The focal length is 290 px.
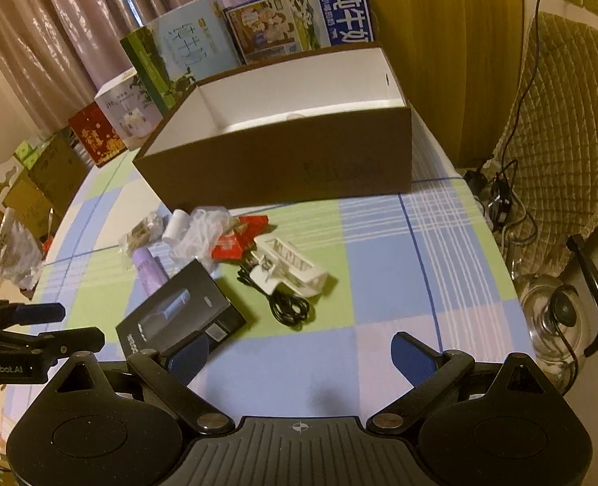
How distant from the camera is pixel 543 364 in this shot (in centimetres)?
30.4

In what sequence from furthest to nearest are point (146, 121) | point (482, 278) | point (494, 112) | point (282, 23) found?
point (494, 112) > point (146, 121) > point (282, 23) > point (482, 278)

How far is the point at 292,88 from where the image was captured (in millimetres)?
485

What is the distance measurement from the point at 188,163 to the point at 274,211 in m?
0.126

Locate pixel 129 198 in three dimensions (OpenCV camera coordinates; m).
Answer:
(-0.332, -0.092, 0.515)

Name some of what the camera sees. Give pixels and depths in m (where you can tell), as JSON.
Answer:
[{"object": "black cable", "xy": [291, 310]}, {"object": "black FLYCO box", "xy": [181, 309], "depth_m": 0.269}, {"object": "brown box", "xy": [285, 167], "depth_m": 0.334}, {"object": "tablecloth", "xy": [381, 273], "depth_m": 0.291}, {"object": "kettle", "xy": [557, 318]}]

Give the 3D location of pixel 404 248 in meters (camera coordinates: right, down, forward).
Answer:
(0.111, 0.005, 0.302)

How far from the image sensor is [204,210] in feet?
1.265

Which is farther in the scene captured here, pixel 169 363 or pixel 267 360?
pixel 267 360

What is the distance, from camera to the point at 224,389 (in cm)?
25.5

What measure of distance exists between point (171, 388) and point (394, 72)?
37.6cm

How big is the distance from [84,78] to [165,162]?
1553 mm

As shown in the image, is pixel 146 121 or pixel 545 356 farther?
pixel 146 121

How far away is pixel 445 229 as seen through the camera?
0.301m

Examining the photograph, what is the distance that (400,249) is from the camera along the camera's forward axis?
0.994ft

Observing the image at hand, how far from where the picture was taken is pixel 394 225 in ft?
1.060

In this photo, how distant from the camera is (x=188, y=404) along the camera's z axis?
0.196 ft

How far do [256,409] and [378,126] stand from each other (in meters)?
0.293
